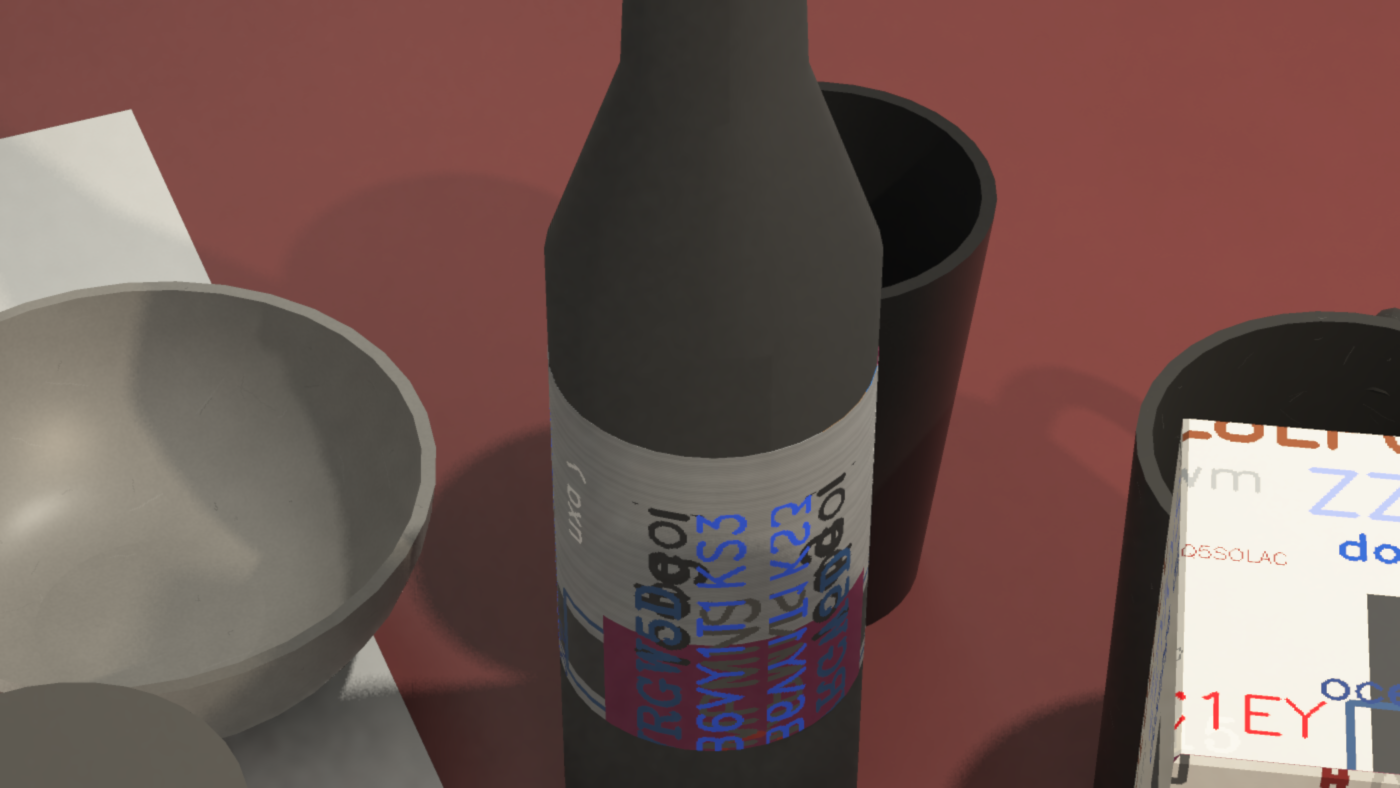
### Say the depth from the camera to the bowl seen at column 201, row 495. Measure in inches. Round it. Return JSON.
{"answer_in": 28}

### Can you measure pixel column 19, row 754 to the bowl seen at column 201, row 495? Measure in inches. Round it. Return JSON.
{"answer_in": 19}

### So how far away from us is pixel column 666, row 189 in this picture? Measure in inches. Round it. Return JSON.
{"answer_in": 21}

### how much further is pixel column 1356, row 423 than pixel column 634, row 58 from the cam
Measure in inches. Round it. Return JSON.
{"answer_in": 4}

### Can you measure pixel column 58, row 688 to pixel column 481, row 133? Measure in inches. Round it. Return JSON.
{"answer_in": 23}

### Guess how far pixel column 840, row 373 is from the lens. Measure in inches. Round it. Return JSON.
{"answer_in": 22}

